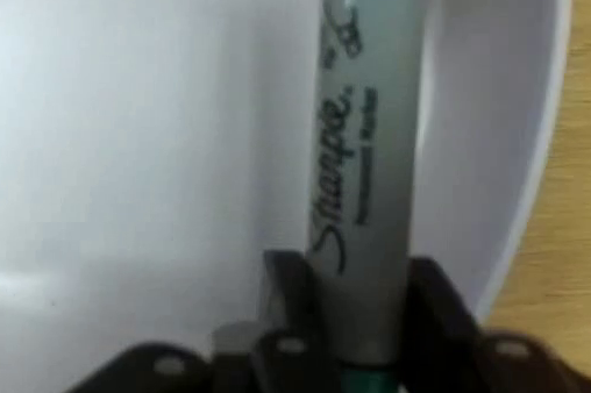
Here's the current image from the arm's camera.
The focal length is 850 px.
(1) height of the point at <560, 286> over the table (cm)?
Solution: 0.0 cm.
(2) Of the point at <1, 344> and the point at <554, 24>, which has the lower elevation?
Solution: The point at <1, 344>.
